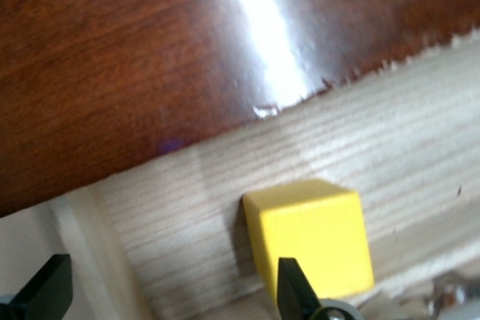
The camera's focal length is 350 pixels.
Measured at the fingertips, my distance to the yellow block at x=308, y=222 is 6.6 centimetres.
